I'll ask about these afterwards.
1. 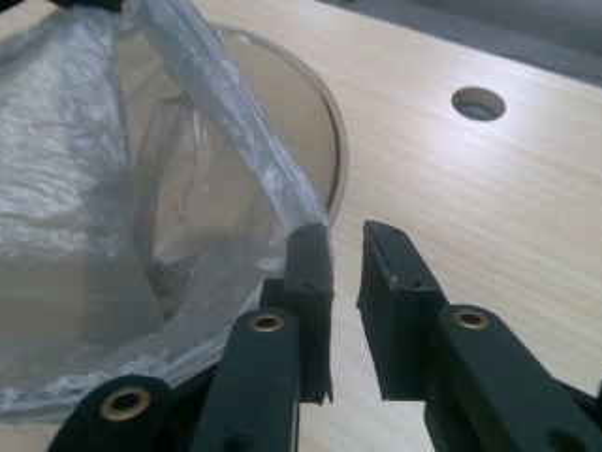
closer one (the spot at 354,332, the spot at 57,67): The spot at 57,67
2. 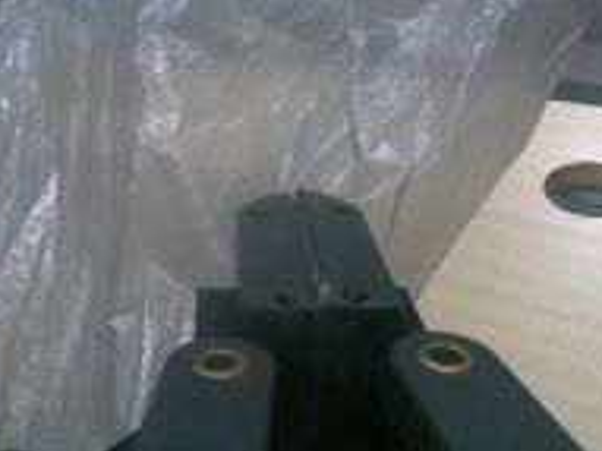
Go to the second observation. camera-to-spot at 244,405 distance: 6.3 centimetres
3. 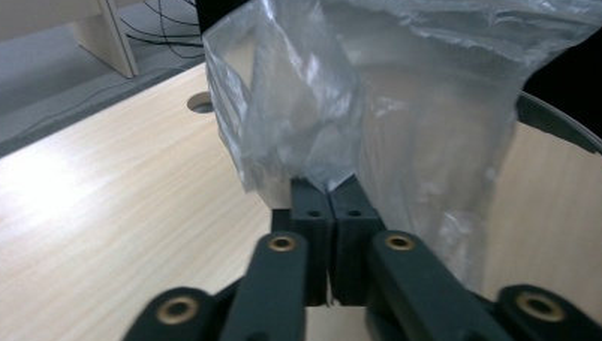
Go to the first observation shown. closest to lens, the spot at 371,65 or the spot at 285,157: The spot at 285,157
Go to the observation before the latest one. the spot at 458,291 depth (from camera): 36.4 centimetres
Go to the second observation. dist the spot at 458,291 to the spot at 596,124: 16.9 centimetres
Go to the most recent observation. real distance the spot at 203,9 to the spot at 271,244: 167.5 centimetres
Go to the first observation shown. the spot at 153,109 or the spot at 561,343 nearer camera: The spot at 153,109
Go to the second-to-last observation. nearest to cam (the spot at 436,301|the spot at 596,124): The spot at 436,301
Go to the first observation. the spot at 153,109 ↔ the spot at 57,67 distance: 4.7 centimetres
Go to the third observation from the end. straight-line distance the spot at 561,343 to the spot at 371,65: 31.0 centimetres
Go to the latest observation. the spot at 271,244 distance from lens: 7.1 centimetres
